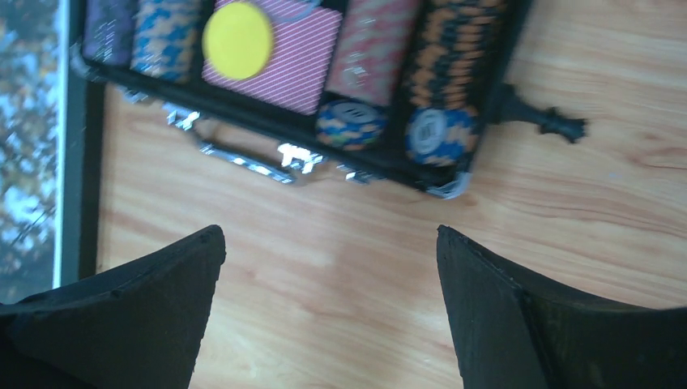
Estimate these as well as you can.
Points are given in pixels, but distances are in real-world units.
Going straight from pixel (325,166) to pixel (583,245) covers 17.9 centimetres.
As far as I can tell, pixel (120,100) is 29.9 centimetres from the camera.
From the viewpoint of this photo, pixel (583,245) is 22.0 centimetres away.
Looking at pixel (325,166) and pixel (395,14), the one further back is pixel (325,166).
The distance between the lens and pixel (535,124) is 21.5 centimetres.
